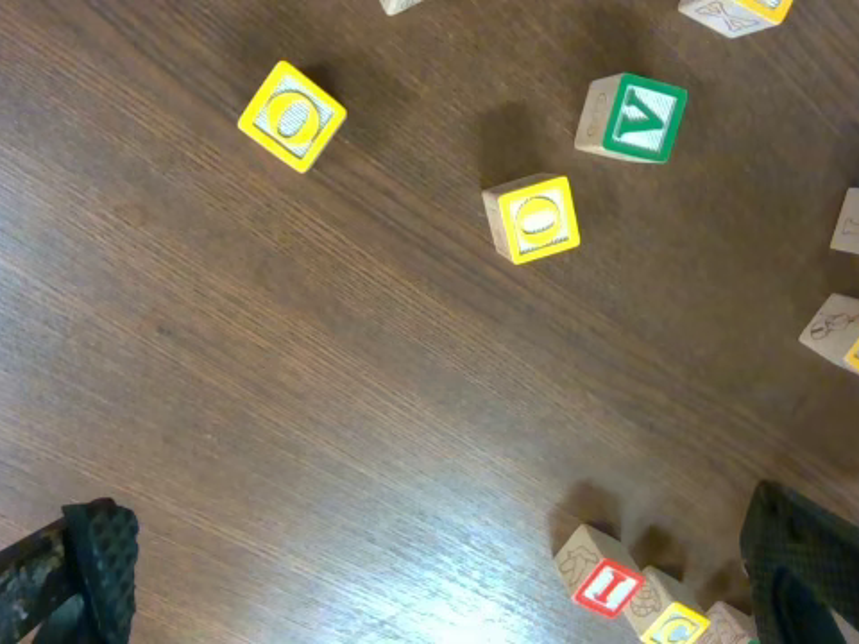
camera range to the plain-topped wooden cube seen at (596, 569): 30 cm
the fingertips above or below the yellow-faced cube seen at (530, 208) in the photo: below
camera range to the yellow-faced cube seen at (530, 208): 24 cm
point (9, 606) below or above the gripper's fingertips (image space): below
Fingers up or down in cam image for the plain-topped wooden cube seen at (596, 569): down
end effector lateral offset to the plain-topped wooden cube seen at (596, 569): 9 cm to the right
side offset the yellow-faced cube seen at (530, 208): 4 cm to the right
